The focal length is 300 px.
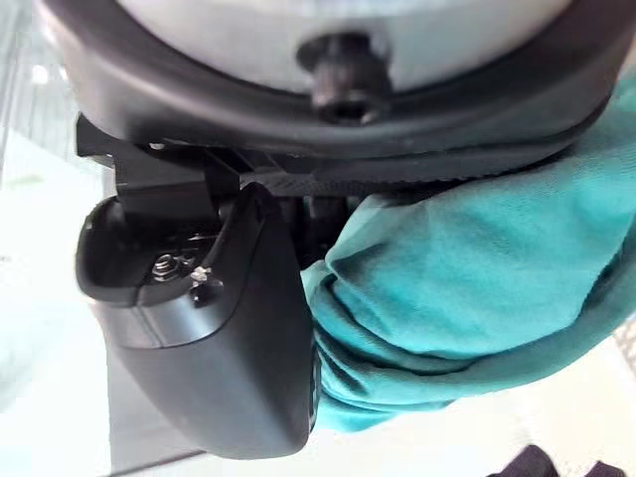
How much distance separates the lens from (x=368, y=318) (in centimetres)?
8.8

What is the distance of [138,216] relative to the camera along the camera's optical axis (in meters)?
0.062

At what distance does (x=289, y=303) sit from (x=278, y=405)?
0.024 m

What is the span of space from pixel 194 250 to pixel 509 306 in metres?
0.081

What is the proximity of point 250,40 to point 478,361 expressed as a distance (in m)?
0.101

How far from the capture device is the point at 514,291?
79mm

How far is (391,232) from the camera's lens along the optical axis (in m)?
0.084

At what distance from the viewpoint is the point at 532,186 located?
68 millimetres

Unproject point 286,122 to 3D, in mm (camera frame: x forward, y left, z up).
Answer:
(48, 6, 19)

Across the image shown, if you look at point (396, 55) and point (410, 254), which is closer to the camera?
point (396, 55)

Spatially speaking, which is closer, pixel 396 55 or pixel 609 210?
pixel 396 55

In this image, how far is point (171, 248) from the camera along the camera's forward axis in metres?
0.062

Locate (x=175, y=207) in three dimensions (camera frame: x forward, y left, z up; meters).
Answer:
(0.061, 0.030, 0.007)

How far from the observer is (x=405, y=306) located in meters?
0.086

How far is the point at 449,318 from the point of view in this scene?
8.5cm

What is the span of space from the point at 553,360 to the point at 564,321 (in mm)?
15

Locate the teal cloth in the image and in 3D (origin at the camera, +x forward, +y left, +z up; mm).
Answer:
[468,299], at (82, -40, -16)

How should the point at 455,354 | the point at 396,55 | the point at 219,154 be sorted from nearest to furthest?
the point at 396,55 → the point at 219,154 → the point at 455,354
